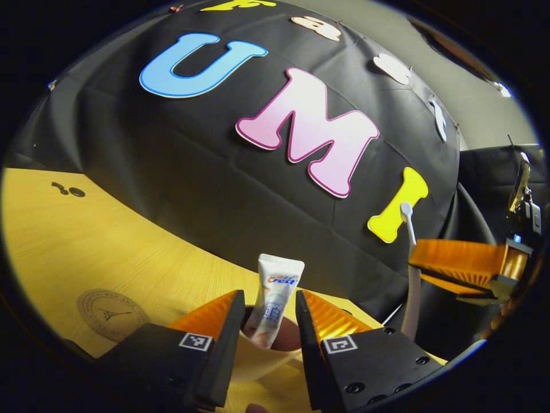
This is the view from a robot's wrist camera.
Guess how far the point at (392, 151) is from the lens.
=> 49.8 centimetres
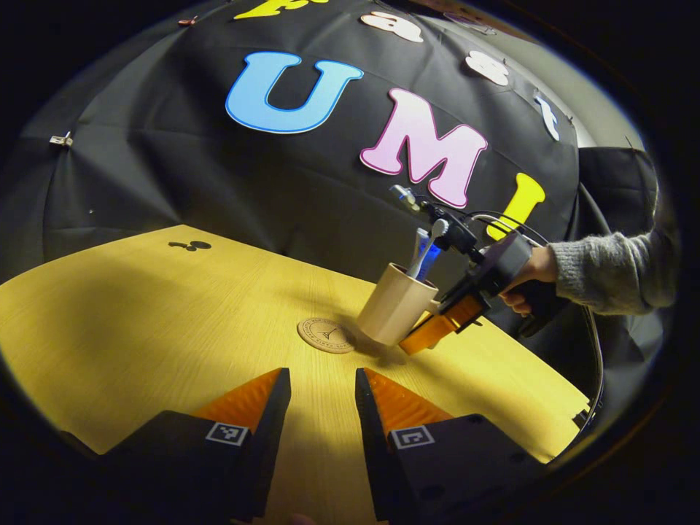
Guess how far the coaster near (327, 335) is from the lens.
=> 32.8 centimetres
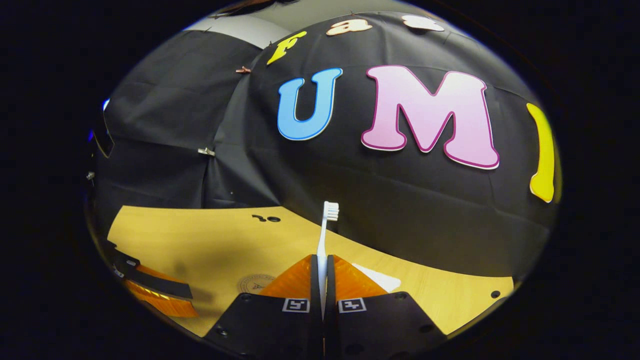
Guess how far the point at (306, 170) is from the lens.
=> 56.6 centimetres
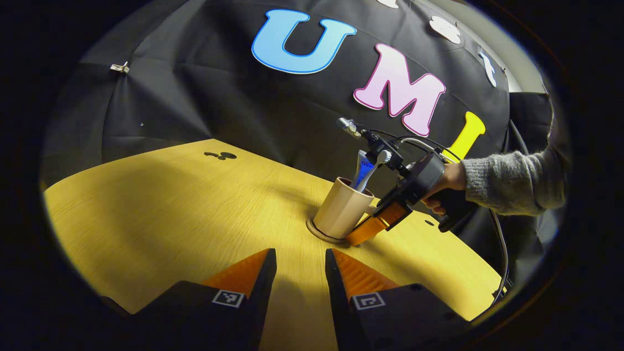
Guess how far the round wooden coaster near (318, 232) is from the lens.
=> 30.2 centimetres
